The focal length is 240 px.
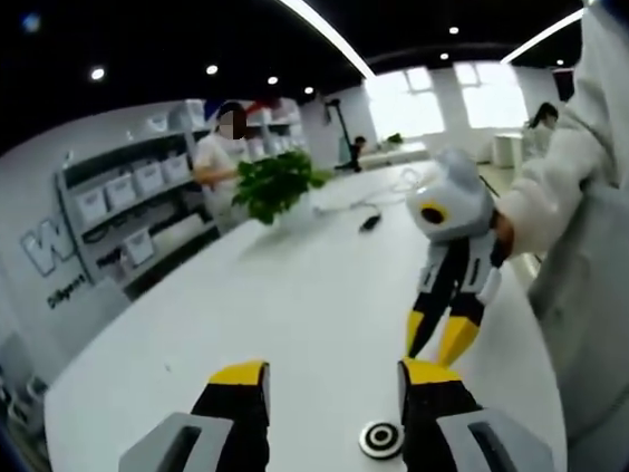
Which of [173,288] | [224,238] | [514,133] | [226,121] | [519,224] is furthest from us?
[514,133]

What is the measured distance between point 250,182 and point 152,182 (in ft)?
5.316

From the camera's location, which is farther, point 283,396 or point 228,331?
point 228,331

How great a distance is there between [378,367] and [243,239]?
87.4 centimetres

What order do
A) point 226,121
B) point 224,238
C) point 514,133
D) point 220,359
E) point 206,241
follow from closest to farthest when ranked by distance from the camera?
1. point 220,359
2. point 224,238
3. point 226,121
4. point 206,241
5. point 514,133

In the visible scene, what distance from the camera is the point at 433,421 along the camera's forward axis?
5.0cm

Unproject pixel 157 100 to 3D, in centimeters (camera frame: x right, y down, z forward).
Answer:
(-203.9, -177.0, 219.2)

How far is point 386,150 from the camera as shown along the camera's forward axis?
3.806m

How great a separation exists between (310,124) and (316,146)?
0.510 meters

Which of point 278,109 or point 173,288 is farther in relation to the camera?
point 278,109

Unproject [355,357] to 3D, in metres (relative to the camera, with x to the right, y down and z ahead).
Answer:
(0.051, 0.155, 0.271)

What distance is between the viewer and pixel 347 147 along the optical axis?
6.604 feet

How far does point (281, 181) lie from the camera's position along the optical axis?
75.4 centimetres

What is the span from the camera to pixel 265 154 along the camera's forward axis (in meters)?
3.399

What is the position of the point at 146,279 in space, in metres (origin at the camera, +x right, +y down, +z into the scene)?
(-1.714, 0.402, 1.938)

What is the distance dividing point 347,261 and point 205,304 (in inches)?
14.63

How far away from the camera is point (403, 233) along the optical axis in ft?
1.868

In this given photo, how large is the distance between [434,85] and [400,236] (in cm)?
490.8

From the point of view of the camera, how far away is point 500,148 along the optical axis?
3.219 m

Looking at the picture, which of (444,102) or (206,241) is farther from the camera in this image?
(444,102)

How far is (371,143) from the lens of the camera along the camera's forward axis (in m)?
4.663

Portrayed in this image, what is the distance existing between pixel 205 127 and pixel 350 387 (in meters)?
2.809

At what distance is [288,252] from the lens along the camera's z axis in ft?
2.264
